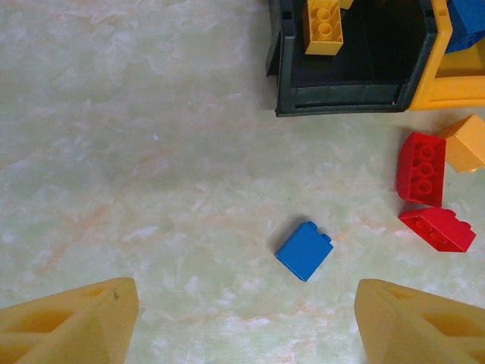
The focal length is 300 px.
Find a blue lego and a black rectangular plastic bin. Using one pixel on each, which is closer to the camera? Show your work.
Blue lego: pixel (304, 252), depth ≈ 24.7 cm
Black rectangular plastic bin: pixel (374, 41), depth ≈ 29.4 cm
Depths: 24.7 < 29.4
Closer to the camera: blue lego
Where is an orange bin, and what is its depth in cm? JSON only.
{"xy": [452, 83], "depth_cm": 25.5}
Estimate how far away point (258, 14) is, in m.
0.306
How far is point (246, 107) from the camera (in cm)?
28.5
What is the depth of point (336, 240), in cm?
26.7
